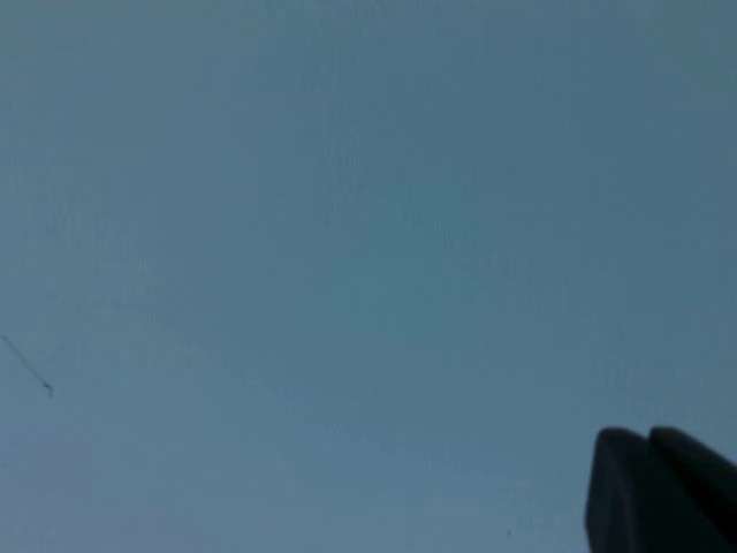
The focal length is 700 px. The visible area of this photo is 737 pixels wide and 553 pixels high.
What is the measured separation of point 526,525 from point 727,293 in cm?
22.3

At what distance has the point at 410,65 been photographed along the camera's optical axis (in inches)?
18.66

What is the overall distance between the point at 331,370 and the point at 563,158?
8.86 inches

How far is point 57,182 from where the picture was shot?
516 mm

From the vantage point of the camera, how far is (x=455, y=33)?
0.467 m

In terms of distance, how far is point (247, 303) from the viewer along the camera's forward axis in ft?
1.713

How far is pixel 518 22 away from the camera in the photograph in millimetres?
459

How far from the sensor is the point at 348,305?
1.689 ft

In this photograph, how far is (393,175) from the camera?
1.613ft

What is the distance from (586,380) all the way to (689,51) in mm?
229

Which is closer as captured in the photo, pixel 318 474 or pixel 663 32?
pixel 663 32

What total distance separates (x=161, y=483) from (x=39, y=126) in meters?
0.283

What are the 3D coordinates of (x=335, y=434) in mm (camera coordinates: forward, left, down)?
(538, 24, 111)

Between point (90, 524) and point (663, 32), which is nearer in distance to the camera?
point (663, 32)

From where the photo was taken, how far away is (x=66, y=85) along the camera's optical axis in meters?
0.499

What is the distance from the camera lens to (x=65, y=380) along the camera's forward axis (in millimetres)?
539

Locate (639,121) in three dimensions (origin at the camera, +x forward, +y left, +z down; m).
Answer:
(0.462, -0.179, -0.111)

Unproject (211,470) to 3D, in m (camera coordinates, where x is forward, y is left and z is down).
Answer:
(0.550, 0.122, 0.141)

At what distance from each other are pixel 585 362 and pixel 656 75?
19.8 centimetres

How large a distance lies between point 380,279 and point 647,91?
0.217 metres
